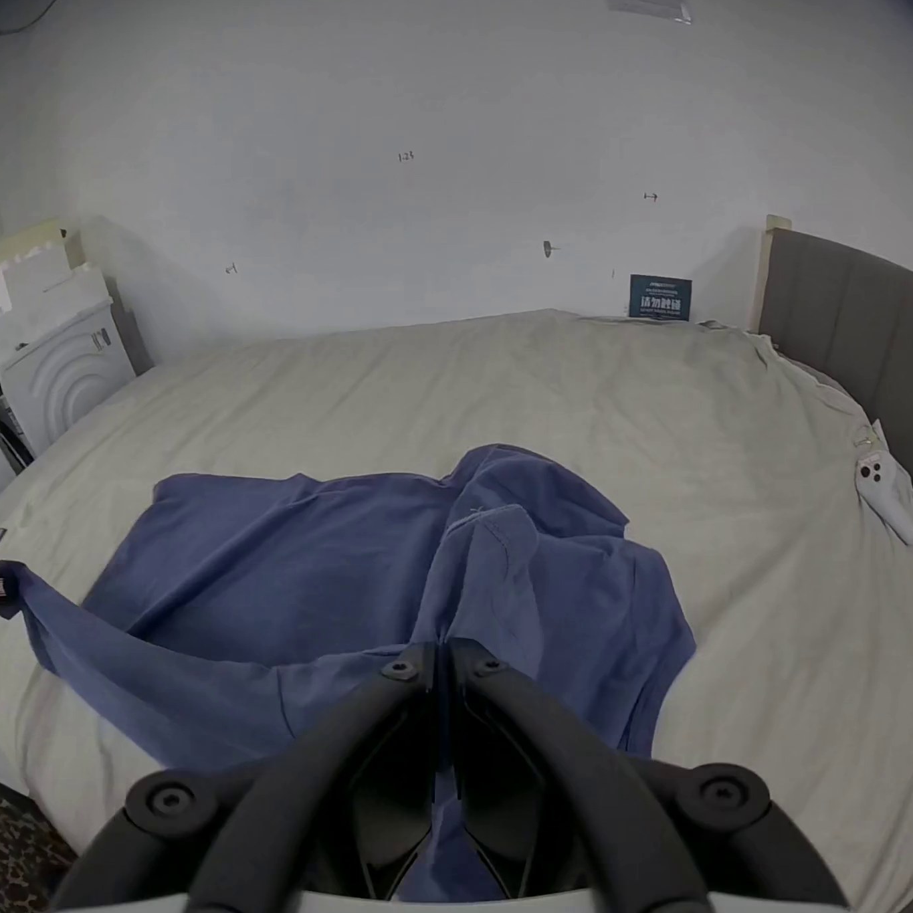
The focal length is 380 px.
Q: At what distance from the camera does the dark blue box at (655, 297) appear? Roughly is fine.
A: About 84 centimetres
